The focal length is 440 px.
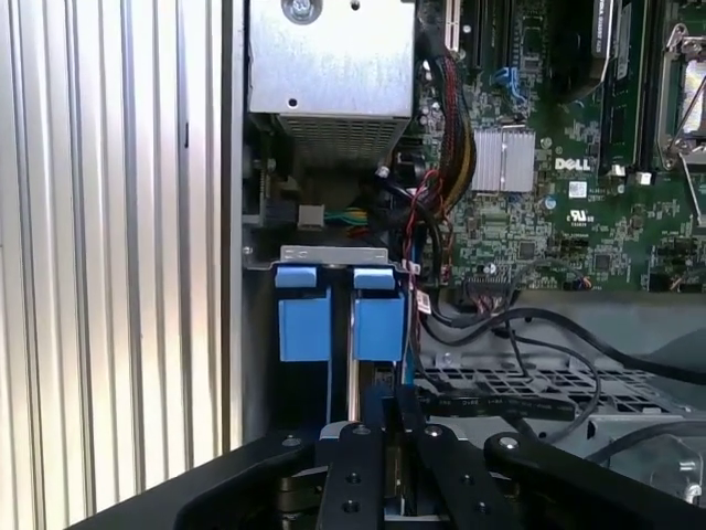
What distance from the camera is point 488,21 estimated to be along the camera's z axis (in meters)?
0.305

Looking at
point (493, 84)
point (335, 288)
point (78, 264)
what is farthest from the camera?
point (78, 264)

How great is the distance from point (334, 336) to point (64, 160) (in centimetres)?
27.1

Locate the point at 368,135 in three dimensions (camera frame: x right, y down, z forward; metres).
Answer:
(0.008, -0.061, 0.198)

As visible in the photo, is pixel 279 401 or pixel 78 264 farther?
pixel 78 264

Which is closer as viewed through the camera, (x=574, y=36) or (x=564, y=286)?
(x=574, y=36)

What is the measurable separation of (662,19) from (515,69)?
0.354 feet

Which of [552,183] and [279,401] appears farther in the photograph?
[552,183]

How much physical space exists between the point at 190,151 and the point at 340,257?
210 mm

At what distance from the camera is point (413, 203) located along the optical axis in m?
0.245

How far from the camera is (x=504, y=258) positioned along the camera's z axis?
32.1cm

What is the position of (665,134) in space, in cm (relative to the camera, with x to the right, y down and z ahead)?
(22.9, -10.0, 31.6)

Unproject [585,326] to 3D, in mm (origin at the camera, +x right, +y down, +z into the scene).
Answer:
(183, 43, 341)

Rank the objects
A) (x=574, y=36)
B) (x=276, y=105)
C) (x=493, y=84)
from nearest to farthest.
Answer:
1. (x=276, y=105)
2. (x=574, y=36)
3. (x=493, y=84)

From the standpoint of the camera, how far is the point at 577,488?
0.084 m

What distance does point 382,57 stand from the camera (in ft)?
0.543

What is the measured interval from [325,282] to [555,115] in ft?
0.762

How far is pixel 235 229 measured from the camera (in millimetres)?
167

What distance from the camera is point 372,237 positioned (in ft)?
0.847

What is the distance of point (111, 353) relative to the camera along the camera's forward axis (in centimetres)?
33.7

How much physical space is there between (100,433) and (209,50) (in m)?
0.308

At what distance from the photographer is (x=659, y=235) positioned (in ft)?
1.069

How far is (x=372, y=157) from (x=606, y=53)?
0.144 meters
